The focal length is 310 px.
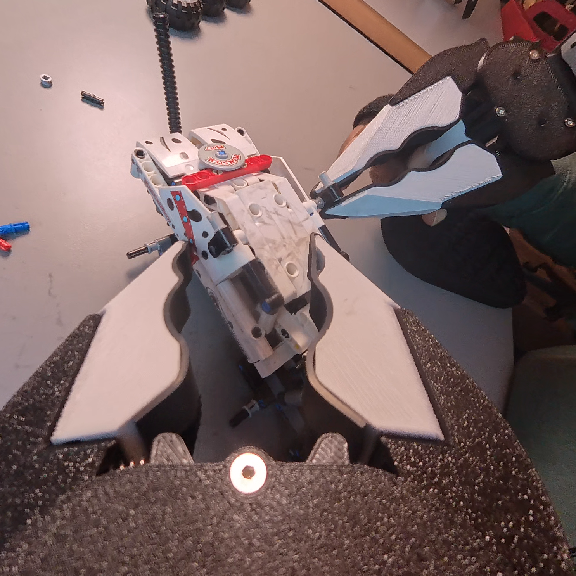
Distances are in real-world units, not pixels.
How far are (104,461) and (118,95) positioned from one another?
28.4cm

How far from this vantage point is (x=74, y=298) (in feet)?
0.548

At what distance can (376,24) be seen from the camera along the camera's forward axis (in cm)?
49.6

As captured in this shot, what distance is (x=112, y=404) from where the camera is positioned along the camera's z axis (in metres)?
0.065

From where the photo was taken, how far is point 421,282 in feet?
1.040

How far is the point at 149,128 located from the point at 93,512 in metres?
0.267

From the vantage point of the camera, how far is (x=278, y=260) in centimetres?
14.1

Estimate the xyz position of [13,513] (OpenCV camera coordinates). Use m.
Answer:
(-0.045, 0.036, 0.048)

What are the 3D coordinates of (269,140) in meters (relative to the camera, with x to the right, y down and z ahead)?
(-0.020, -0.147, 0.301)

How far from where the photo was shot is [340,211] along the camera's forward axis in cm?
17.0

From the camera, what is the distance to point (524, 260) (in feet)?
6.161

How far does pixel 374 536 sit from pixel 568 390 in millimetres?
311

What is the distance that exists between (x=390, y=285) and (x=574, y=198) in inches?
6.60

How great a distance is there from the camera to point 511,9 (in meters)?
0.930

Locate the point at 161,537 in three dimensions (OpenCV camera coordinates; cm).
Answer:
(-1.8, 3.6, 4.5)

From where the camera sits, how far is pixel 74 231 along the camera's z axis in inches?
7.13

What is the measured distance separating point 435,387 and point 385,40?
2.033 ft

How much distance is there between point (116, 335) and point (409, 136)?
0.576 ft
